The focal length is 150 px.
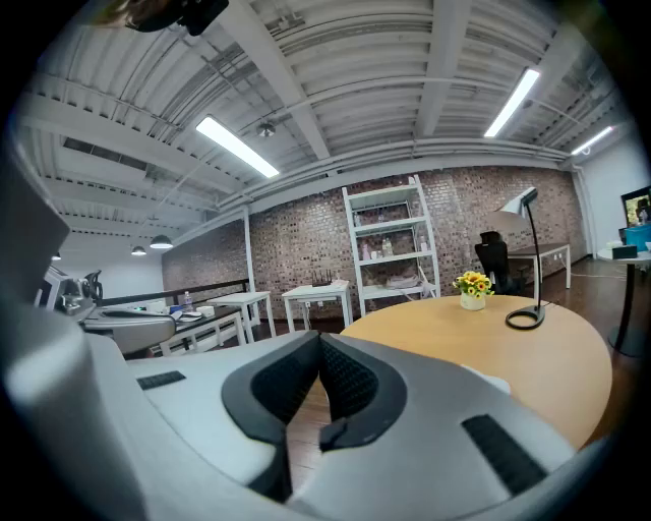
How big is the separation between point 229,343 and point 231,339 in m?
0.160

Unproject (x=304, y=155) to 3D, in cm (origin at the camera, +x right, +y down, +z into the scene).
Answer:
(-31.1, -181.9, 249.9)

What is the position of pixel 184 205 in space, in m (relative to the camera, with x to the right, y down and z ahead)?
(-3.785, -1.383, 3.288)

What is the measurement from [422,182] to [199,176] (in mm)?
3880

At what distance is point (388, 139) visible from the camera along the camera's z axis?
7.382ft

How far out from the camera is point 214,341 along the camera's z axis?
201.9 cm

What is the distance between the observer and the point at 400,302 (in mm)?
2383

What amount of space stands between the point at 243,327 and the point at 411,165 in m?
4.509

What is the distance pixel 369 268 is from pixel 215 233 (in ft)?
13.135

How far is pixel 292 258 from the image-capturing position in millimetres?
2961

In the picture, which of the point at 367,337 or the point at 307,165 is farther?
the point at 307,165

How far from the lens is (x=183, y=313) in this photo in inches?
41.35

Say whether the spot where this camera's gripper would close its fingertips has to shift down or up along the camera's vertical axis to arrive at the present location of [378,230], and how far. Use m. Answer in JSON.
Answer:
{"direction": "up", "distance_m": 0.453}

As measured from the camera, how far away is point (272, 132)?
4.375ft

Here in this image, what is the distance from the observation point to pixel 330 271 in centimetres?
273.4

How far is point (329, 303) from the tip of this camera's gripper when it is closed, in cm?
272.2

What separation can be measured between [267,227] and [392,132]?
9.883 feet

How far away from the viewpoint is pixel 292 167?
2.813 metres

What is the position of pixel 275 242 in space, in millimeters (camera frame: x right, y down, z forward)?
(-962, -257, 3086)

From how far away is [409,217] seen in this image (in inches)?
91.45

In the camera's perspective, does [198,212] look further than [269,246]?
Yes

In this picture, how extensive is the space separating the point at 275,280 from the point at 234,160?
7.889 ft

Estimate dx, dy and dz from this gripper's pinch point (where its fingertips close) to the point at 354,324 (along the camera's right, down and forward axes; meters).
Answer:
(0.177, 0.307, 0.644)

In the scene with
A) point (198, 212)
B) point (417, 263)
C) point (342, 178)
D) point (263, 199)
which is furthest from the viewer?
point (198, 212)

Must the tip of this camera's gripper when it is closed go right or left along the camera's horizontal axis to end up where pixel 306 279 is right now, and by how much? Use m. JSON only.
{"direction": "left", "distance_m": 0.279}

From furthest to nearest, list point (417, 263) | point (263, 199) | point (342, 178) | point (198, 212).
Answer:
point (198, 212) > point (263, 199) > point (342, 178) > point (417, 263)
